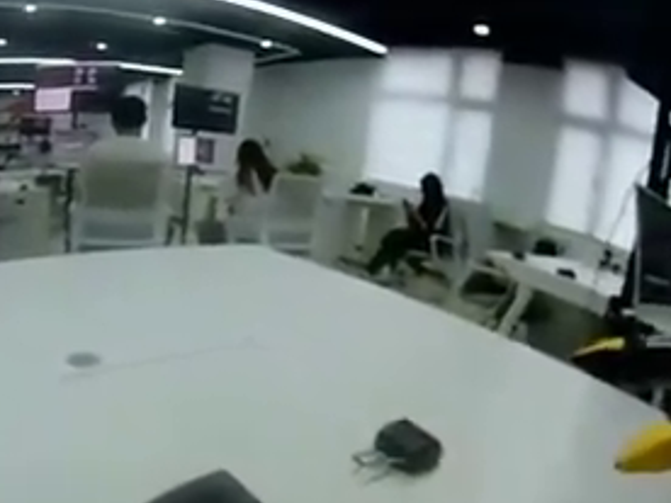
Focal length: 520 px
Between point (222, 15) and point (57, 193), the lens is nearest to point (57, 193).
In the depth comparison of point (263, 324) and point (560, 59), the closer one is point (263, 324).
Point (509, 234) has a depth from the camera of 15.7 ft.
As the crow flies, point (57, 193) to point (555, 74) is 14.9 ft.
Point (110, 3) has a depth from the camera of 14.9 ft.
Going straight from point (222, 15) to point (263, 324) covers 17.7 ft.
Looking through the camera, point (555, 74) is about 15.4 ft away.
